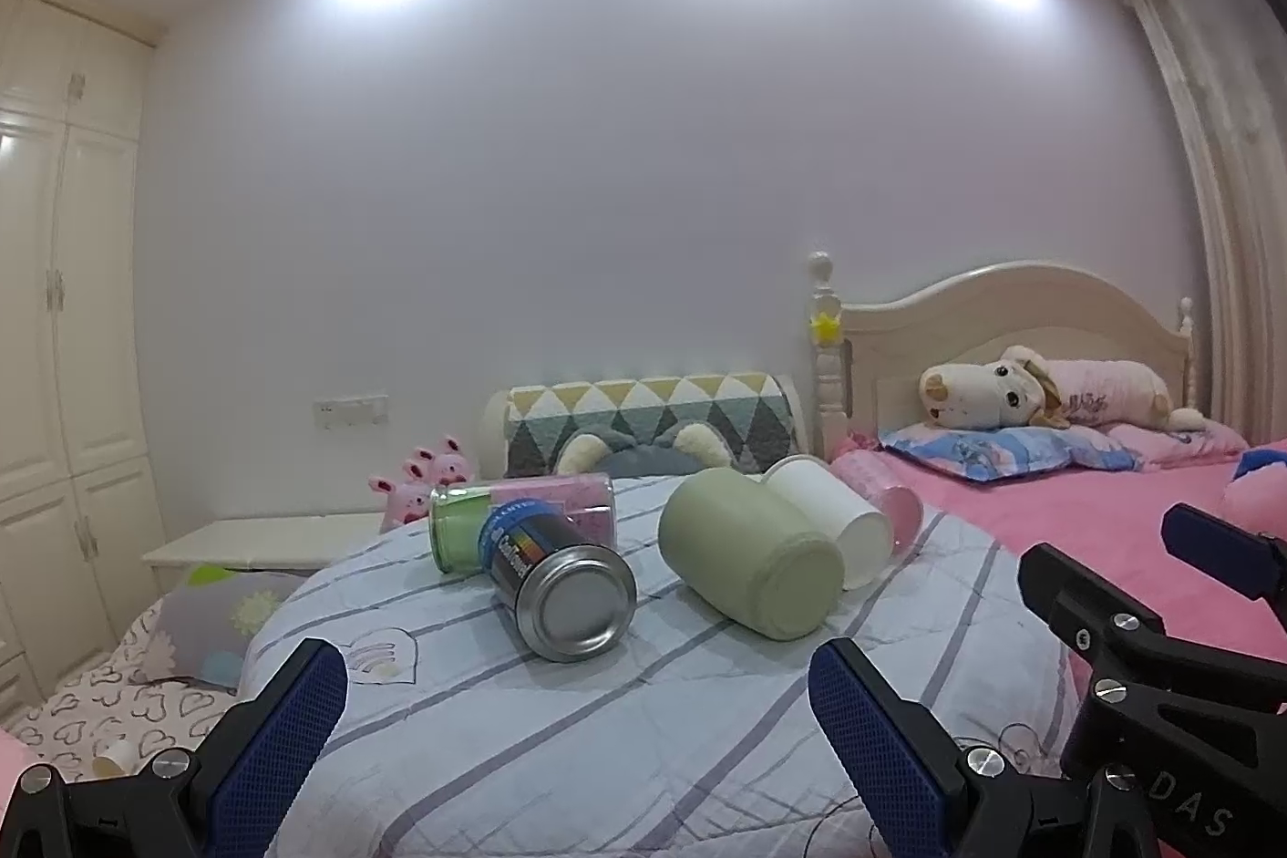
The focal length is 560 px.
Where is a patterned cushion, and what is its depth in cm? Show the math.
Pixel: (750, 413)
Endpoints: (506, 427), (793, 421)
Size in the image = √((793 - 506)² + (427 - 421)²) = 287 px
Physical size ≈ 65.6 cm
Distance from the camera = focal length × physical size / size in the image = 560 × 65.6 / 287 = 128.0 cm
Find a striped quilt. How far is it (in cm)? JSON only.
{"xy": [629, 853], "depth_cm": 15.2}
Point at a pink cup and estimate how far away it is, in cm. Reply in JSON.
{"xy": [861, 470], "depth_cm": 37.6}
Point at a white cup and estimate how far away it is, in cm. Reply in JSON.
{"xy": [857, 528], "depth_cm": 30.0}
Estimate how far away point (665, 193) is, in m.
1.275
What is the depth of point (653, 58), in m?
1.178
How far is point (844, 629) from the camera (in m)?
0.270
